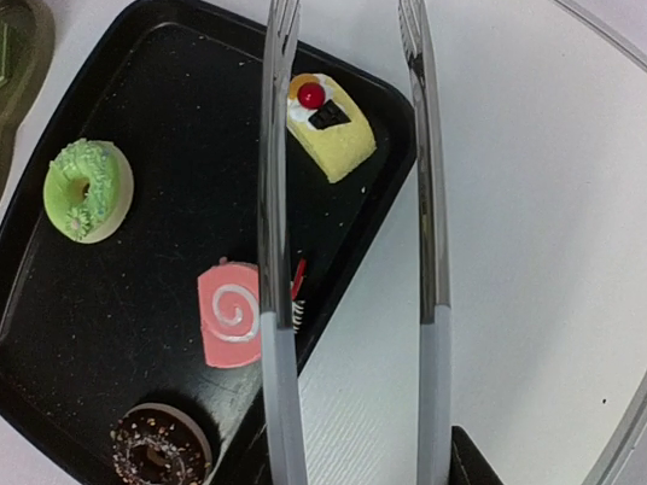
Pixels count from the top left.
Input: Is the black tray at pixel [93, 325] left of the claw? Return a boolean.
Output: true
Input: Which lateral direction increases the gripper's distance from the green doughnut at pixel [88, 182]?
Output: right
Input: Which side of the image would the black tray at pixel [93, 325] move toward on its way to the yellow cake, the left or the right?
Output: right
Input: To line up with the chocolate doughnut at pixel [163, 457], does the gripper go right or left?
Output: left
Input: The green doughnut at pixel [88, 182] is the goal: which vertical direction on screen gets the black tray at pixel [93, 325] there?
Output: up
